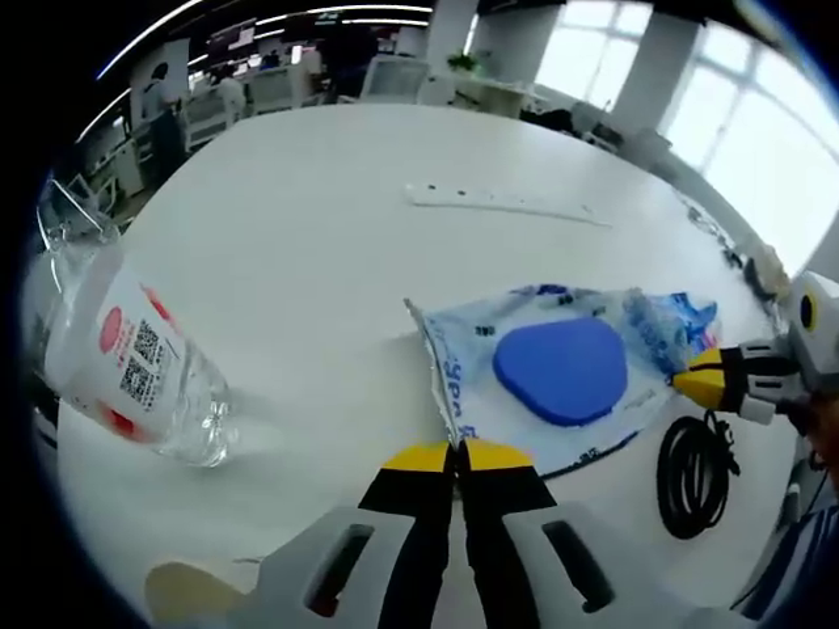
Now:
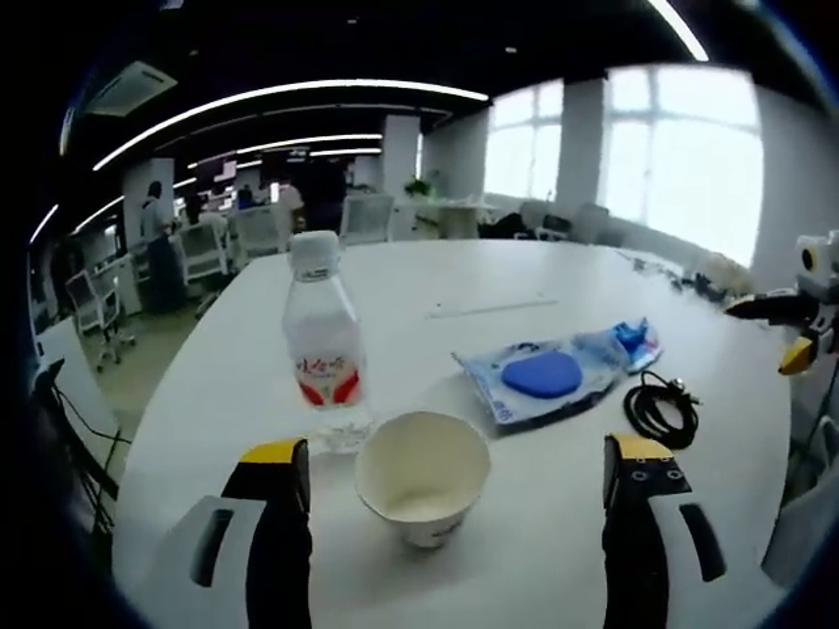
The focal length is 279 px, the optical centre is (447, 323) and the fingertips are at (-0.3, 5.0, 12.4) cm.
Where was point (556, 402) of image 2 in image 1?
[573, 441]
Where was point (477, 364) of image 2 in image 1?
[451, 324]
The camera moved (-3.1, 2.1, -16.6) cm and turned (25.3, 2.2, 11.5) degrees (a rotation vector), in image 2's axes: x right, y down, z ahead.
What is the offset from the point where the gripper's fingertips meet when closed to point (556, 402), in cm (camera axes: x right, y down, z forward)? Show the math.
In image 1: (573, 441)
Lens distortion: large, but it has little effect on this depth
Without the rotation = (573, 441) rotated by (-25.3, -2.2, -11.5) degrees = (642, 586)
Shift in y = 586 − 402 = 184 px
Pixels from centre = 586 − 323 = 263 px
Depth = (focal length × move down − pixels from centre × move ahead) / shift = (279 × 2.1 − 263 × (-16.6)) / 184 = (585.9 − (-4365.8)) / 184 = 4951.7 / 184 = 26.9 cm
Right of the camera ≈ 11.5 cm
Down from the camera ≈ 8.4 cm
Offset = (right, down, depth) − fingertips = (11.5, 8.4, 26.9) − (-0.3, 5.0, 12.4) = (11.8, 3.4, 14.5) cm
Between the fingers? no
